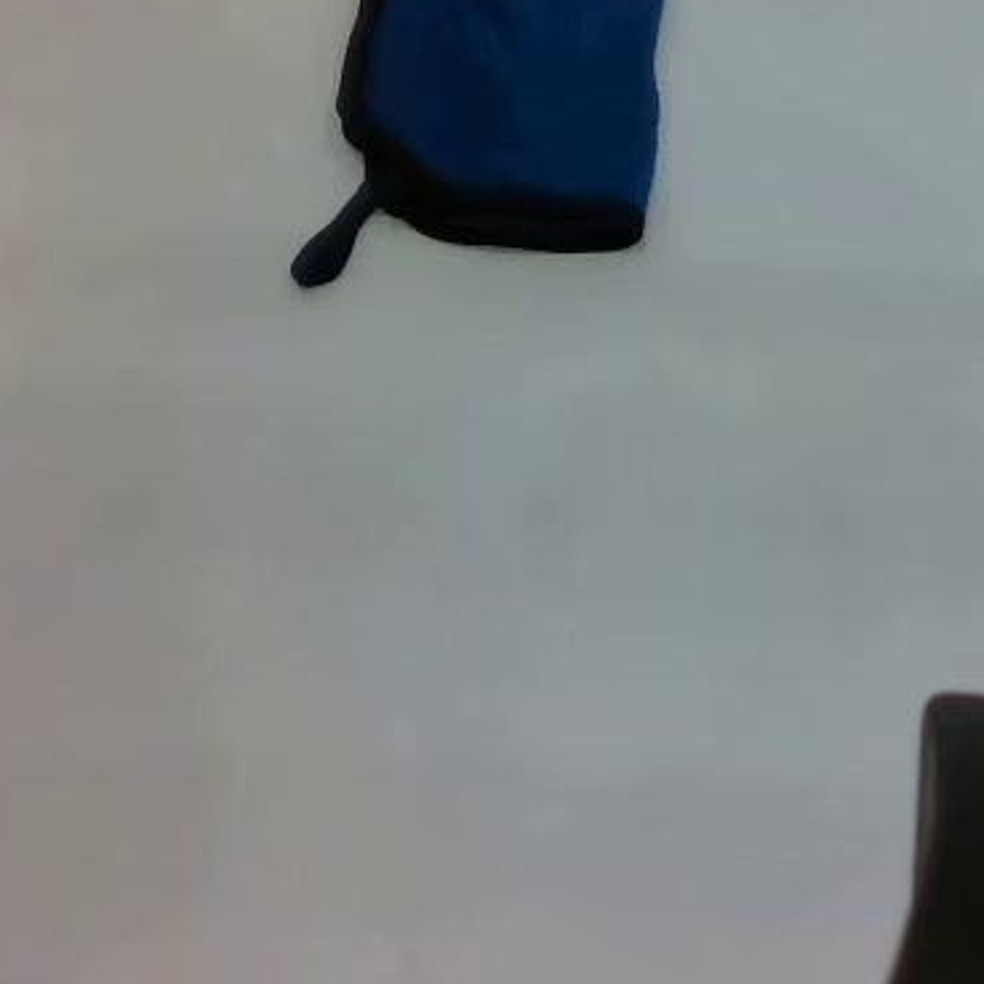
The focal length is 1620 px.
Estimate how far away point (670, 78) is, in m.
0.57
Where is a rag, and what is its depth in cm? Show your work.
Location: (508, 100)
Endpoints: (341, 113), (657, 137)
Size in pixels = sqrt((657 - 341)**2 + (137 - 113)**2) = 317 px
True size ~ 10.9 cm
Depth = focal length * true size / size in pixels = 1620 * 10.9 / 317 = 55.7 cm
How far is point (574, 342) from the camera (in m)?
0.52
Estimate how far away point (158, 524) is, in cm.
49.1
